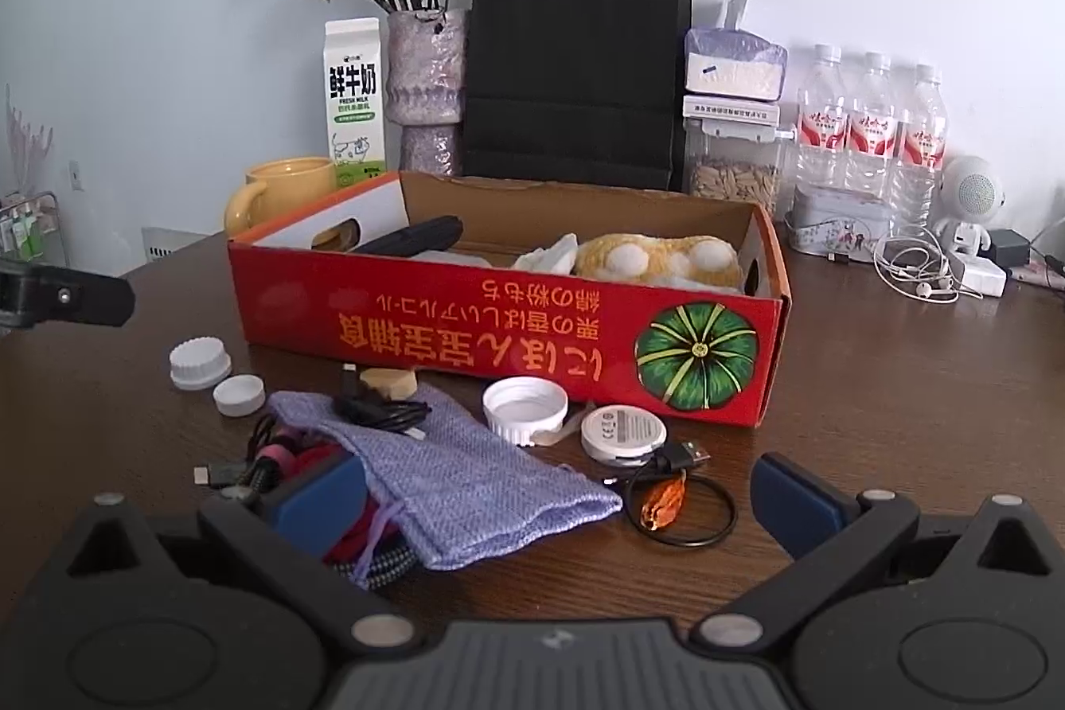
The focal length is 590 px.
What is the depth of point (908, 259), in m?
0.565
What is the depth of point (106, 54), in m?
1.027
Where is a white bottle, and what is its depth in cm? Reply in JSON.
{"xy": [870, 136], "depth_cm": 59.2}
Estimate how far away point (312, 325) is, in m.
0.337
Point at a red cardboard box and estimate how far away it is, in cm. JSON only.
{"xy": [667, 352], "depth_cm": 28.4}
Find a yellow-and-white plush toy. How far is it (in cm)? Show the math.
Position in the image: (609, 258)
Edge pixels: (577, 254), (738, 263)
Size in the image = √((738 - 577)² + (263 - 254)²) = 161 px
Physical size ≈ 9.7 cm
Distance from the camera = focal length · physical size / size in the image = 590 · 9.7 / 161 = 35.5 cm
